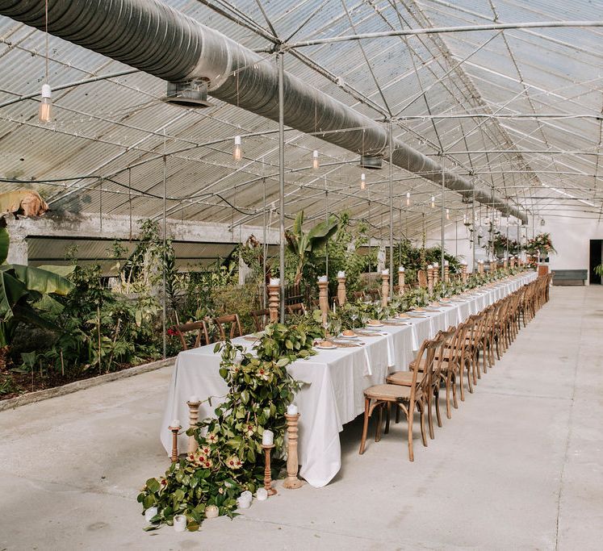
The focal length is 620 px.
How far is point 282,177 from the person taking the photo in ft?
16.5

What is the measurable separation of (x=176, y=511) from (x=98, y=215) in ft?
29.3

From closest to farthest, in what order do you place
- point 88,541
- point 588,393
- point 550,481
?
point 88,541
point 550,481
point 588,393

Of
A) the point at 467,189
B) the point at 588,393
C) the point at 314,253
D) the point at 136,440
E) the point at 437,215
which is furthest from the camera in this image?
the point at 437,215

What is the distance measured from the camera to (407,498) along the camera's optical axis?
3443 mm

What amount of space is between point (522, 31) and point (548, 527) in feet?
23.5

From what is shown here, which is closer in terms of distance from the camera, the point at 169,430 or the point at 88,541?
the point at 88,541

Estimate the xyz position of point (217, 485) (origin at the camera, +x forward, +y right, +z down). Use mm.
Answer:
(3365, -456, 1139)

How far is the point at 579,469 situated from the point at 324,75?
638 cm

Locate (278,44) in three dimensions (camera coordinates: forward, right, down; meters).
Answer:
(6.16, -0.22, -2.30)

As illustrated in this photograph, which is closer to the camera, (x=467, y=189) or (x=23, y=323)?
(x=23, y=323)

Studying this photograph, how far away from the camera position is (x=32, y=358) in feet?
20.7

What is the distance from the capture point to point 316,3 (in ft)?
25.0

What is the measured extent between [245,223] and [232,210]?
0.98 meters

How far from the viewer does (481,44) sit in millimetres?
9305

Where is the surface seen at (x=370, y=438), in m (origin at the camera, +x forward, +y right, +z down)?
(4.64, 0.52, 1.22)

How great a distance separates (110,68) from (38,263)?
17.4 feet

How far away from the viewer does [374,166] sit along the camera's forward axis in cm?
995

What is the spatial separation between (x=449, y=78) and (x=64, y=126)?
714 centimetres

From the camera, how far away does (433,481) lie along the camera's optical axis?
371cm

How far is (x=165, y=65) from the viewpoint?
4.68 metres

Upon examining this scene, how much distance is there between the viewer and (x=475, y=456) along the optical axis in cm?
418

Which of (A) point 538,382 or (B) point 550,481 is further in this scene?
(A) point 538,382
